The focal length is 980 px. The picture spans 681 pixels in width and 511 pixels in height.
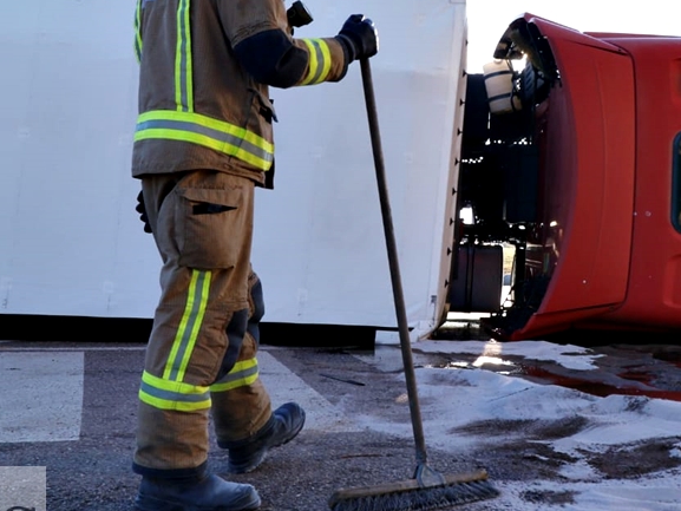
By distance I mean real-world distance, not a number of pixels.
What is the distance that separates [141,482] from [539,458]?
1365mm

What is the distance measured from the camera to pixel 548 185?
7142mm

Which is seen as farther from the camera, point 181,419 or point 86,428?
point 86,428

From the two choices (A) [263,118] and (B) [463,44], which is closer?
(A) [263,118]

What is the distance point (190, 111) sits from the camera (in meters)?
2.91

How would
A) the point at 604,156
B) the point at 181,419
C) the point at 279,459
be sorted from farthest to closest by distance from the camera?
the point at 604,156
the point at 279,459
the point at 181,419

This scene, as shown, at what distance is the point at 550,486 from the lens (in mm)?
3067

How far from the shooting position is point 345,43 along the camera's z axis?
10.3 feet

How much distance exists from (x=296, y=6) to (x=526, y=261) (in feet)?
15.1

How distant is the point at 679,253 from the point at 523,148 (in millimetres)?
1419

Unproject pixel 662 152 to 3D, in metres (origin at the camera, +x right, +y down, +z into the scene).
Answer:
(2.34, -0.74, 6.95)

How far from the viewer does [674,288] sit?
22.8 ft

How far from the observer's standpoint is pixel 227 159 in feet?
9.58

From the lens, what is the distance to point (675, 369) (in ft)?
20.1

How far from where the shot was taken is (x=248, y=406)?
10.7ft

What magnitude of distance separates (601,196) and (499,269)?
1.35m

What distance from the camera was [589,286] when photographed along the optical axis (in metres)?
6.84

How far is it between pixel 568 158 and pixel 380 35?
1.59 metres

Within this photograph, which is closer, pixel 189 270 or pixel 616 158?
pixel 189 270

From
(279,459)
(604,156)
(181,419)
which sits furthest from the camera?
(604,156)

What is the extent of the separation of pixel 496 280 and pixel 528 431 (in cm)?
400

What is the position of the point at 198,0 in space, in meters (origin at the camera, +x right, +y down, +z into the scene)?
(-0.42, -0.77, 2.96)

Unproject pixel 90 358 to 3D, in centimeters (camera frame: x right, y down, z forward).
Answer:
(-152, 62, 616)
